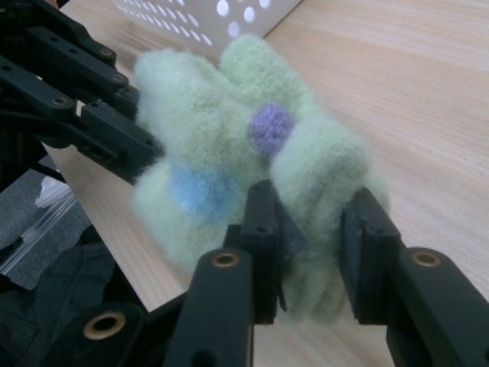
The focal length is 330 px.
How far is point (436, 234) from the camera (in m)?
0.129
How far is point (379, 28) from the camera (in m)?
0.199
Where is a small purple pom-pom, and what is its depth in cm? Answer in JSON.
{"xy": [271, 126], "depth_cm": 9.4}
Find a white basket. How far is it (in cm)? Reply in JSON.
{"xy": [202, 23], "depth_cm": 20.9}
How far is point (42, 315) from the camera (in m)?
0.284
